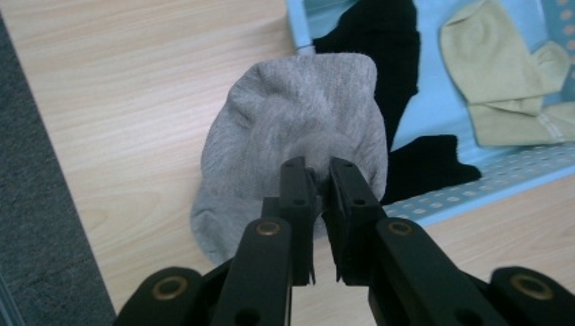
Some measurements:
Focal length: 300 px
Pick the farther one: the point at (362, 281) or the point at (229, 208). -> the point at (229, 208)
The point at (139, 280) vs the point at (341, 166): is the first one nearer the camera? Reply YES or NO. -> NO
Please determine how far apart the point at (281, 148) and the point at (229, 208) are. -> about 15.2 cm
whats closer to the camera the point at (312, 295) or the point at (281, 148) -> the point at (281, 148)
how far between the point at (362, 281) and the point at (341, 166) -> about 3.7 cm
